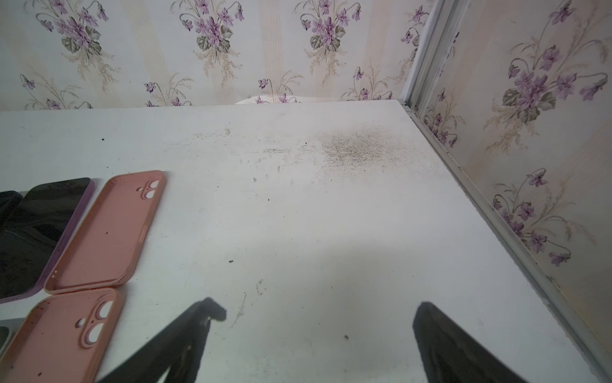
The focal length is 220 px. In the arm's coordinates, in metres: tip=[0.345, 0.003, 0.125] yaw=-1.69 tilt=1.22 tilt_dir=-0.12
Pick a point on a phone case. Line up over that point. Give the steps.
Phone case: pixel (98, 261)
Going straight down, the gripper lands at: (307, 356)
Offset right in the image: about -0.225 m
Offset up in the image: about 0.079 m
Image right, in the arm's axes = (cos(yaw), sin(yaw)) = (cos(-1.69), sin(-1.69)) = (-0.119, -0.993)
Image up, in the arm's axes = (-sin(yaw), cos(yaw)) = (0.993, -0.119)
Move = offset right * image right + offset up * image up = -0.225 * (-0.119, -0.993) + 0.079 * (0.993, -0.119) = (0.105, 0.214) m
Goal = tip + move = (0.345, 0.003) + (0.105, 0.214) = (0.450, 0.217) m
Distance to move = sqrt(0.105^2 + 0.214^2) = 0.238 m
Lined up before the move (within 0.02 m)? 0.238 >= 0.02, so no
